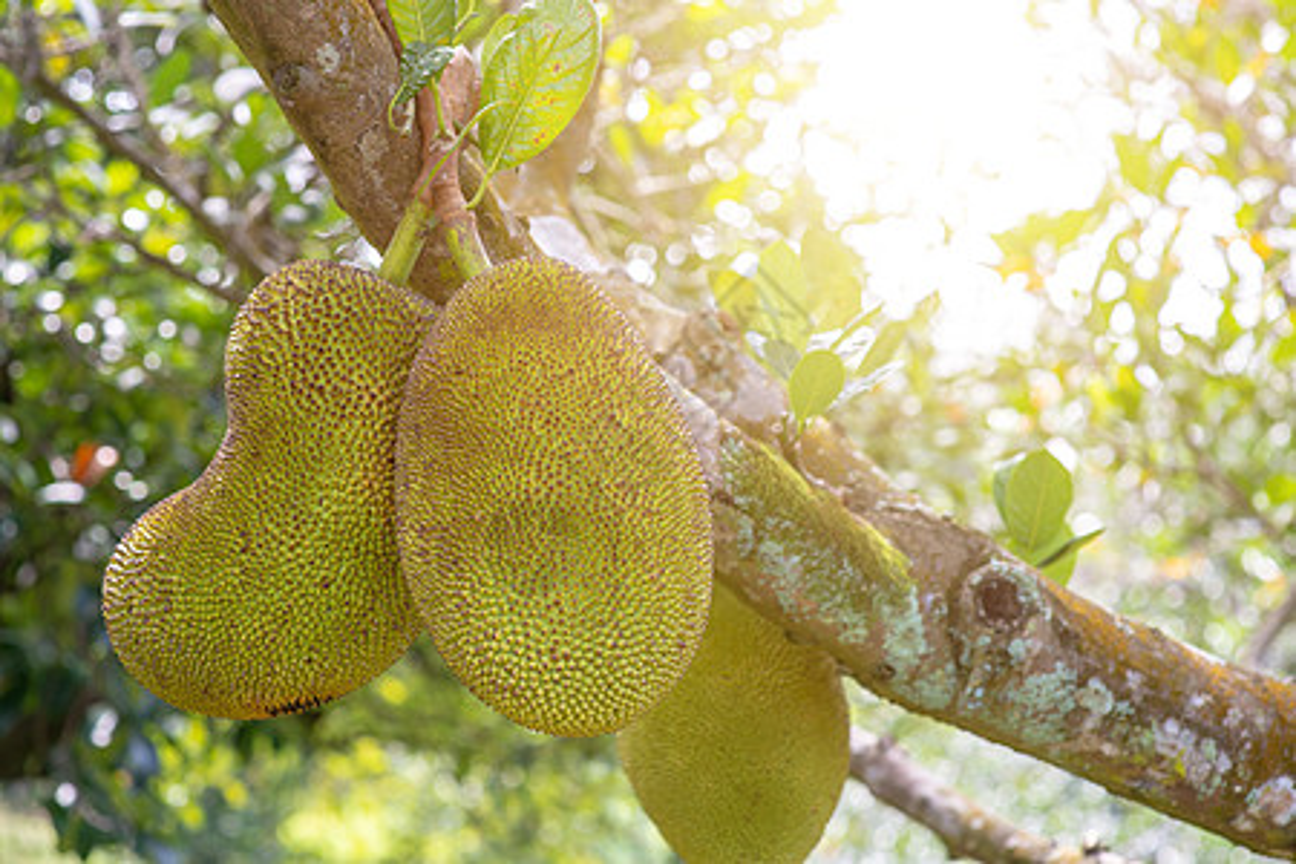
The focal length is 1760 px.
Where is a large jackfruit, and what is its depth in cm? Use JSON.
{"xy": [554, 502], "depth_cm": 118.8}
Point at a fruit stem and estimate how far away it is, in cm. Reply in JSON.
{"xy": [407, 243], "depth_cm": 125.0}
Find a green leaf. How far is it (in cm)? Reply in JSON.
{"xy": [784, 295], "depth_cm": 151.9}
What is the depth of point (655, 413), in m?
1.222
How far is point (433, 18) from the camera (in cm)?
117.9
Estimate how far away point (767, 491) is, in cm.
129.2
